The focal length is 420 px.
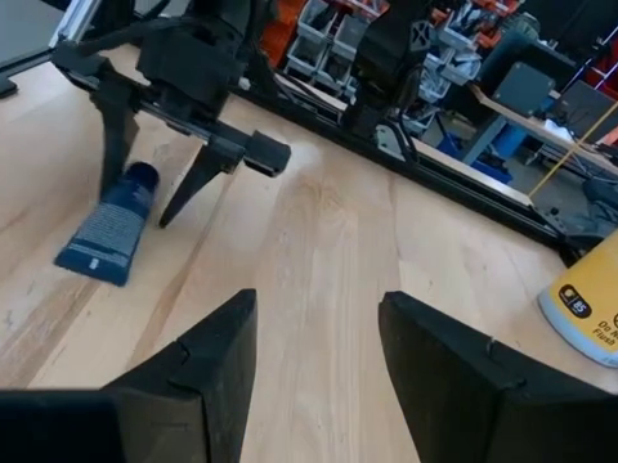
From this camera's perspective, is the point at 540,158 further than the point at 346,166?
Yes

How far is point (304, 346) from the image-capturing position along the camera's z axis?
29.6 centimetres

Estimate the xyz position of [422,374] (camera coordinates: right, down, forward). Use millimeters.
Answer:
(22, 28, 83)

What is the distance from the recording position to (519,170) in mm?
3570

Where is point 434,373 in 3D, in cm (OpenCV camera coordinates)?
(2.3, 2.6, 7.9)

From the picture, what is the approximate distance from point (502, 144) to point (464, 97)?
5.512 feet

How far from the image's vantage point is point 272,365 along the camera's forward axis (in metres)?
0.271

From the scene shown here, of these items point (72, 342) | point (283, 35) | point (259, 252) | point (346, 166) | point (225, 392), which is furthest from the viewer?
point (283, 35)

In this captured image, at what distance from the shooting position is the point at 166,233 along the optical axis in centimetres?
31.4

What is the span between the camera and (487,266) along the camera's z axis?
1.709 ft

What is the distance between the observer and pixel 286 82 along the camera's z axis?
61.9 centimetres

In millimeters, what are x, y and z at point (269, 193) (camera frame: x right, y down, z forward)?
(-40, -38, 423)

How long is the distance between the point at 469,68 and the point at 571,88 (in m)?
0.584

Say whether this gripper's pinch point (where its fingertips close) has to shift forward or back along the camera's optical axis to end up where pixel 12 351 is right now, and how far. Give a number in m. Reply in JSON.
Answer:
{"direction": "forward", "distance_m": 0.093}

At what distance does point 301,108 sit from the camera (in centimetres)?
57.6

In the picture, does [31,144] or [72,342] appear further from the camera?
[31,144]

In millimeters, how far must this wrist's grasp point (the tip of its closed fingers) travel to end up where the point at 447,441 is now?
44

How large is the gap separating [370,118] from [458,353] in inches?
21.48

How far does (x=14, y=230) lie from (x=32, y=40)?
0.293 m

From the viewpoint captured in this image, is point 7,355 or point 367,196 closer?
point 7,355

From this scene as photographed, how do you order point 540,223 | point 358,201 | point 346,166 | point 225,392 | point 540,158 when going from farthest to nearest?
point 540,158 > point 540,223 > point 346,166 > point 358,201 > point 225,392

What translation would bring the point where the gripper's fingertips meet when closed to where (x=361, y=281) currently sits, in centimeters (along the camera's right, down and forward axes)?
(4.4, 2.5, 27.5)

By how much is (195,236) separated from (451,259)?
11.89 inches

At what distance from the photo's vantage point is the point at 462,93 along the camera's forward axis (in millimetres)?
2093

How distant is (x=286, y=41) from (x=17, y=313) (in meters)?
2.092

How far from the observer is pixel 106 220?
0.912 feet

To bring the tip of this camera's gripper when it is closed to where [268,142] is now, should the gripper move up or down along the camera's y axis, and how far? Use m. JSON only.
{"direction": "up", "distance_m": 0.084}
